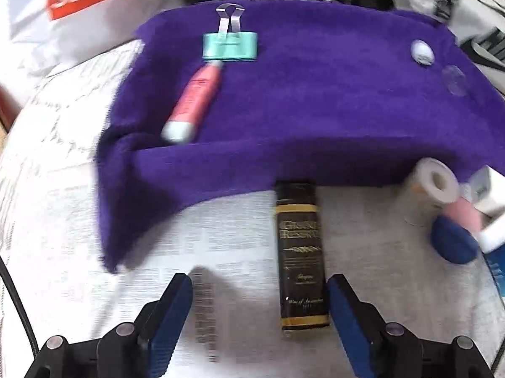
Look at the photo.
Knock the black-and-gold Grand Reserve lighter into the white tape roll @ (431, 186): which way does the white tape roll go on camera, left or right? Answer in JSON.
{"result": "right"}

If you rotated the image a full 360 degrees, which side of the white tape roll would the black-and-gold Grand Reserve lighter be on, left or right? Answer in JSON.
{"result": "left"}

